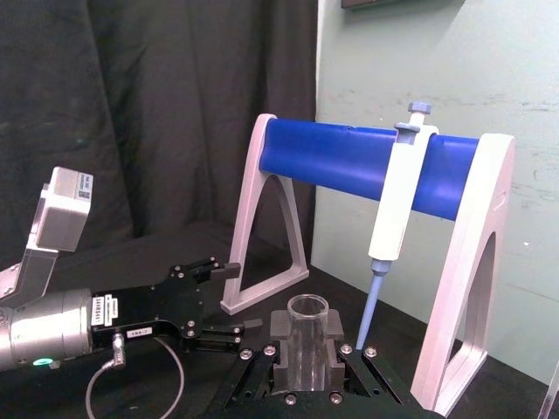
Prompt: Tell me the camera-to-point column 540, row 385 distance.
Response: approx. 37.6cm

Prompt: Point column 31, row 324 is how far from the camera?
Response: approx. 26.8cm

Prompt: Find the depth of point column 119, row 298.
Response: approx. 31.7cm

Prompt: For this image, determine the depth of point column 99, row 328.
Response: approx. 28.9cm

